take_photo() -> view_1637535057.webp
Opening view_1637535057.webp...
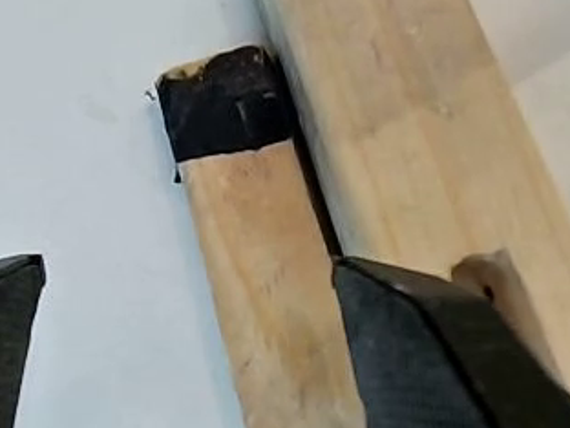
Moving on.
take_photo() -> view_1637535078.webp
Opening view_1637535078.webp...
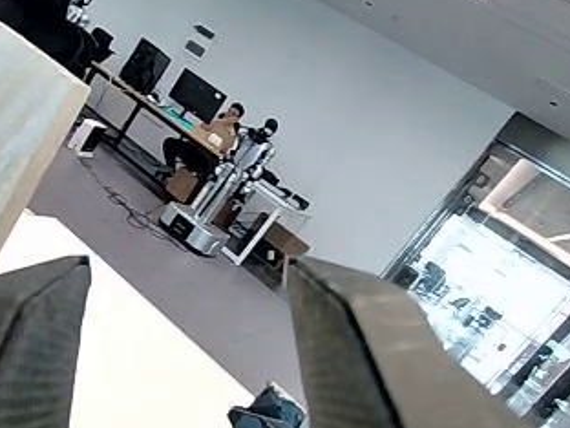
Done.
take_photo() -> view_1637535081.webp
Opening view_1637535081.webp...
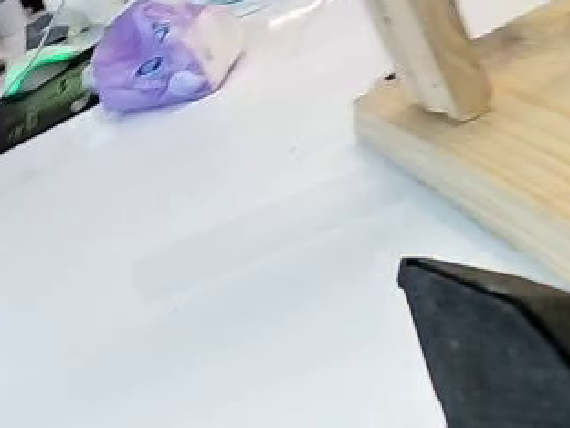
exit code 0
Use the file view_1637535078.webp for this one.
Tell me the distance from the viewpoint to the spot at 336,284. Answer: Roughly 82 mm from the viewpoint.
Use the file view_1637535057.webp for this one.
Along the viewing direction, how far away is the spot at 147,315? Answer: Its depth is about 115 mm.
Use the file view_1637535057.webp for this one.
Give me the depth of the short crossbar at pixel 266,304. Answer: 110 mm or so.
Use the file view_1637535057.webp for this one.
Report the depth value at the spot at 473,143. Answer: 115 mm or so.
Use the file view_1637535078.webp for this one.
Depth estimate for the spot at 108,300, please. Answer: Roughly 616 mm from the viewpoint.
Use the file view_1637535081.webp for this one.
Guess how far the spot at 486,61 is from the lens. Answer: Roughly 295 mm.
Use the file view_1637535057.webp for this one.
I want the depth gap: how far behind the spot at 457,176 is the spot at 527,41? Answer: 29 mm behind.
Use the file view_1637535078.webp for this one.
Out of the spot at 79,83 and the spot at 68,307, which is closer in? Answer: Pretty sure it's the spot at 68,307.
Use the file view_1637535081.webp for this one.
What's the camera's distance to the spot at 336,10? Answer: Looks like 534 mm.
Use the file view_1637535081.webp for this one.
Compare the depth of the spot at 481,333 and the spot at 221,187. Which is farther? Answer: the spot at 221,187
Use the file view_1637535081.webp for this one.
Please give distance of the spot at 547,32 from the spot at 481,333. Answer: Roughly 264 mm in a straight line.
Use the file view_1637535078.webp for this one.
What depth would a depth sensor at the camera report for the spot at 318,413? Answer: Looks like 84 mm.
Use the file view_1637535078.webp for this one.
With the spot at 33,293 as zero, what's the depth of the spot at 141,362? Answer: Approximately 471 mm.
